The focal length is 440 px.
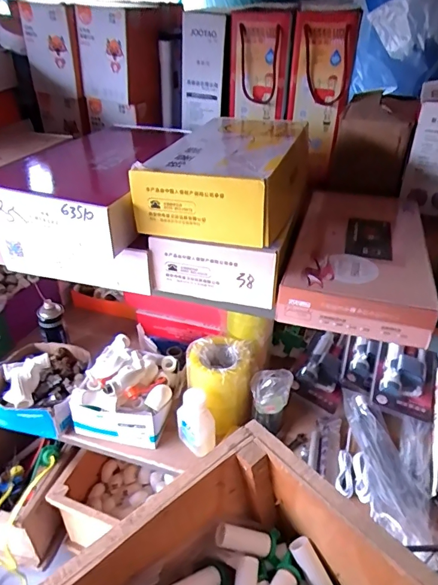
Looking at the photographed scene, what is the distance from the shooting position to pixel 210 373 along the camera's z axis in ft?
2.965

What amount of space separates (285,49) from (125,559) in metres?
0.838

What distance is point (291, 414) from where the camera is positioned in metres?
1.023

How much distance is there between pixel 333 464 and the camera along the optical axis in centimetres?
90.1

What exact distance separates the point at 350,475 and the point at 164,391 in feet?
1.372

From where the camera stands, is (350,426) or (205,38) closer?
(205,38)

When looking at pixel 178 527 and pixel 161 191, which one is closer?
pixel 178 527

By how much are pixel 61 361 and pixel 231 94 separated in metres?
0.741

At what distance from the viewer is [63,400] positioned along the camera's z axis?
37.27 inches

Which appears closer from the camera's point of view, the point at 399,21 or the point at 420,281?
the point at 420,281

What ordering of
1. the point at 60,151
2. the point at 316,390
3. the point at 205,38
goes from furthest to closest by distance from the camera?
the point at 316,390, the point at 205,38, the point at 60,151

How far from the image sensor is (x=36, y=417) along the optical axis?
94.2cm

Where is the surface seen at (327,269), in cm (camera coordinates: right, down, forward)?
(14.1, -3.0, 56.5)

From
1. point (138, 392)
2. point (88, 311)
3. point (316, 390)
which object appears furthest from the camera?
point (88, 311)

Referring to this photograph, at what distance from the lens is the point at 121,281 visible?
1.977ft

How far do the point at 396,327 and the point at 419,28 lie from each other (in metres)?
1.495

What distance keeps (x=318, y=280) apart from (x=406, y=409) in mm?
627

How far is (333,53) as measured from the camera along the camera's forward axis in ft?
2.654

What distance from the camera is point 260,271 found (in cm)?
54.5

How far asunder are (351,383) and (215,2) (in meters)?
1.372

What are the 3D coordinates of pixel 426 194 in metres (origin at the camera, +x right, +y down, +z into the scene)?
(0.388, -0.183, 0.816)

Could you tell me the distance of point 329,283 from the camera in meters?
0.539

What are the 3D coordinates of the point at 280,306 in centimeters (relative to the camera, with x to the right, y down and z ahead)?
(7.6, 1.7, 54.0)
